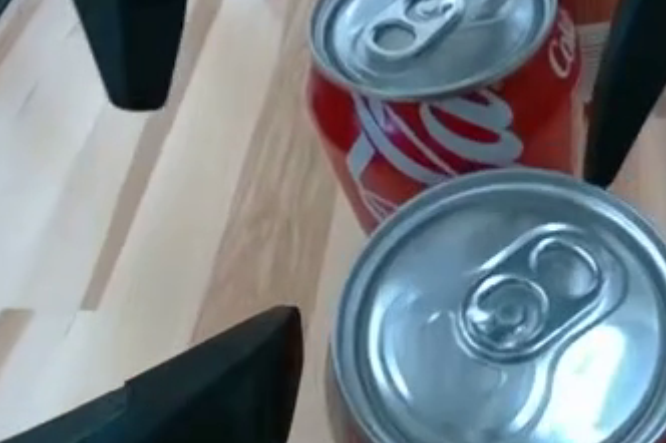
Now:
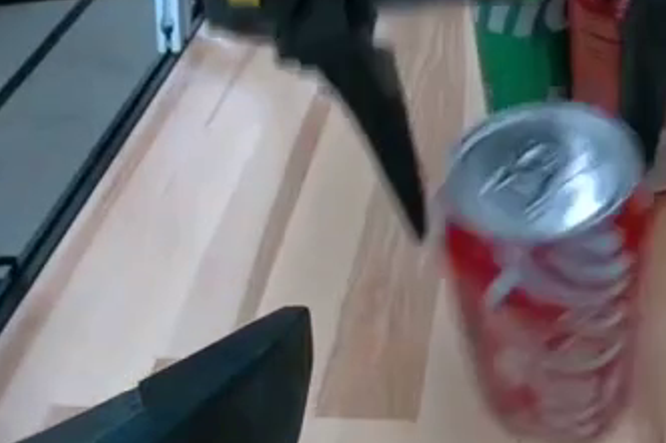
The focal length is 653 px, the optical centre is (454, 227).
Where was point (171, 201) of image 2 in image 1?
[30, 118]
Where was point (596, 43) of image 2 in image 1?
out of view
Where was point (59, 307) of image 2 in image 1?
out of view
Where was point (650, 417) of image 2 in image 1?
hidden
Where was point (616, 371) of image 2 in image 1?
hidden
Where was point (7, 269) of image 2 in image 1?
out of view
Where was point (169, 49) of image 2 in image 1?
out of view
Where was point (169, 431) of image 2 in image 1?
on the gripper
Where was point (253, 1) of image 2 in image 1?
out of view
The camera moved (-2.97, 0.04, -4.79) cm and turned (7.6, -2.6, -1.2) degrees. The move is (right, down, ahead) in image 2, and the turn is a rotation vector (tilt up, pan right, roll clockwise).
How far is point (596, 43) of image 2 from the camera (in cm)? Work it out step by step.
Match in image 1: out of view, so can't triangulate
Depth ≈ 27.0 cm
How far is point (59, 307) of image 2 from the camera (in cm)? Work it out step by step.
Match in image 1: out of view, so can't triangulate
Depth ≈ 34.6 cm
